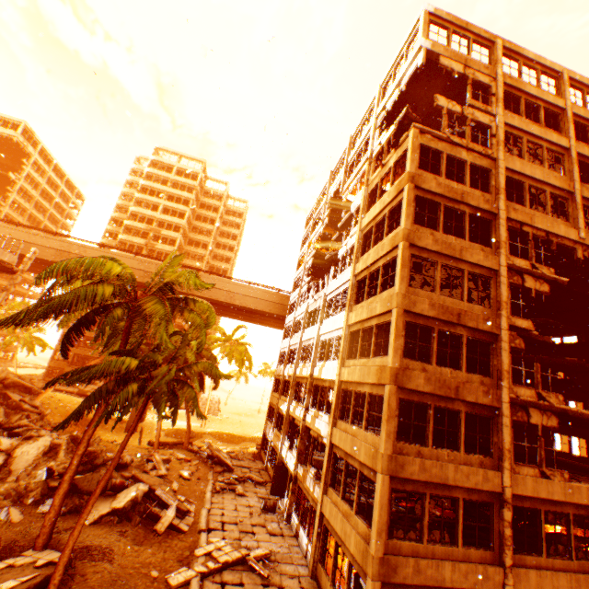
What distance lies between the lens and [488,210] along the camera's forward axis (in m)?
14.3

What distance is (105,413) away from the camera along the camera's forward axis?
28.8 ft

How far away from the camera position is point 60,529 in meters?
12.7

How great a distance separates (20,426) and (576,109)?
41.7m

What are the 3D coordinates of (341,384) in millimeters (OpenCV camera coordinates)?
(2490, 4713, 15469)

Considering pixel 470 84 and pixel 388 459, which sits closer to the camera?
pixel 388 459

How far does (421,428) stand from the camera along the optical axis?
69.8 ft

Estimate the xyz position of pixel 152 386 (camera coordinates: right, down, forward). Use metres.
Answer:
(-4.49, 2.89, 9.30)

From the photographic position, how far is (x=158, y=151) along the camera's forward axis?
2408 inches

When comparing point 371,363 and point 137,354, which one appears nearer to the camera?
point 137,354

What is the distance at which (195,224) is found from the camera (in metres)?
63.0

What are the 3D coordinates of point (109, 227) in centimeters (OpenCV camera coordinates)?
(-3695, -1330, 5869)

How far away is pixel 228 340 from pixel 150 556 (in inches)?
1174

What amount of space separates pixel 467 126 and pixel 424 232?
7.26m

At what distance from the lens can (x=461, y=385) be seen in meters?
11.7

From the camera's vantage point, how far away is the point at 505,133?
642 inches

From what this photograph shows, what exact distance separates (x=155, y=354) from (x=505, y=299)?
48.3 feet

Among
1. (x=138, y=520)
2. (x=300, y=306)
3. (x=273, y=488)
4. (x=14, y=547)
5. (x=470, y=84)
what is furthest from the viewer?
(x=300, y=306)

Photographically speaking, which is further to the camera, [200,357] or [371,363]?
[200,357]

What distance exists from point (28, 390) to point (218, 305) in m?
21.5

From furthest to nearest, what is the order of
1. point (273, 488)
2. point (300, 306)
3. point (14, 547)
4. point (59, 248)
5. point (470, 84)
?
point (59, 248), point (300, 306), point (273, 488), point (470, 84), point (14, 547)

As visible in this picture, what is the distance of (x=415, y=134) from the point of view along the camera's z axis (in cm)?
1439

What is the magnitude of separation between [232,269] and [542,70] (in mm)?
62945
